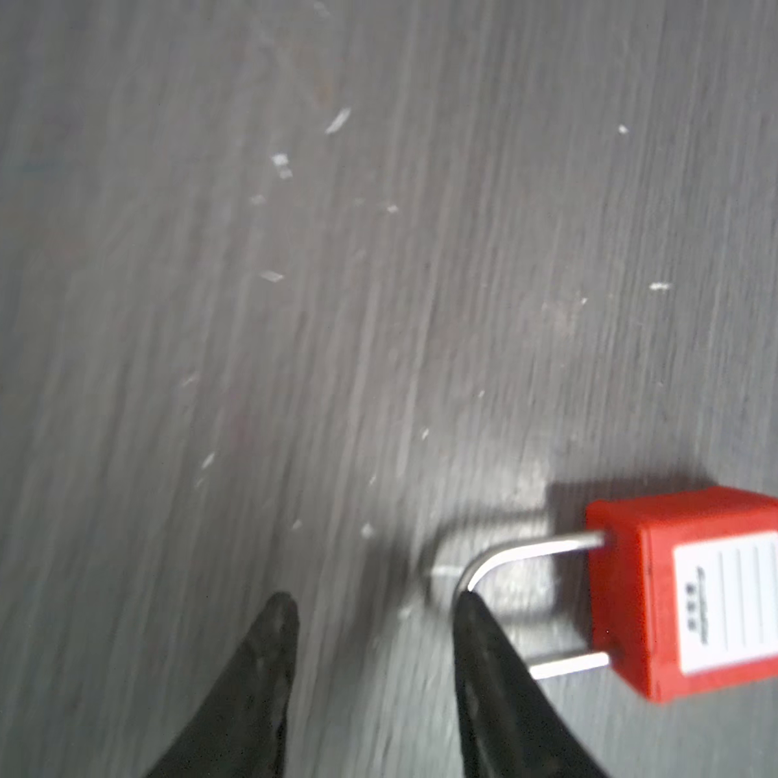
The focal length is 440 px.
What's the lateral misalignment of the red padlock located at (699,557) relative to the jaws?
76 millimeters to the right or so.

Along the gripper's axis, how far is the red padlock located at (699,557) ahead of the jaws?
Approx. 10 millimeters.

